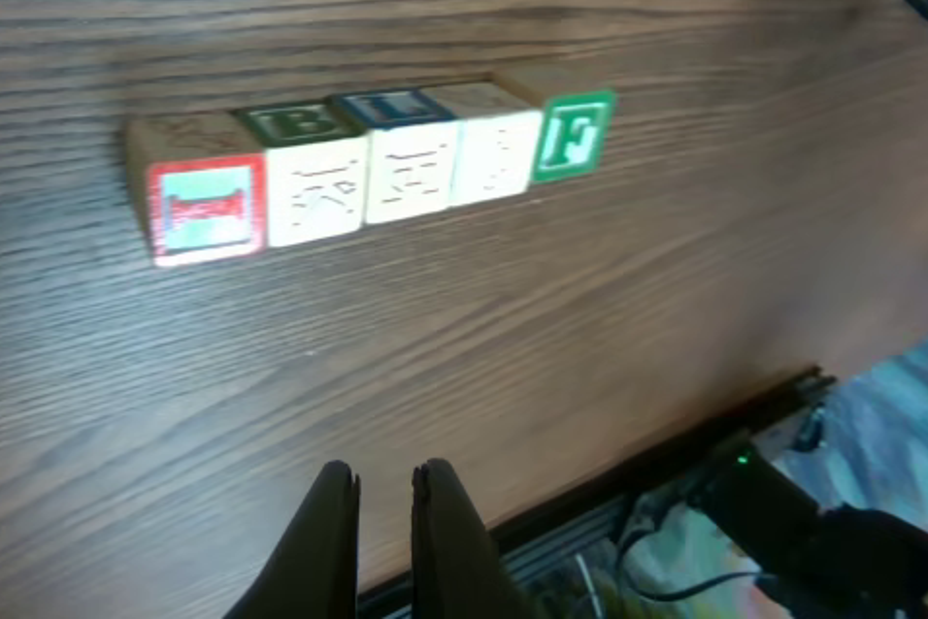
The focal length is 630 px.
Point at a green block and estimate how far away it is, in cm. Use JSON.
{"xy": [579, 113], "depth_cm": 20.5}
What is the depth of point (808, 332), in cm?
50.2
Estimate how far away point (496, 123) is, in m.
0.19
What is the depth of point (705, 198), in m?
0.33
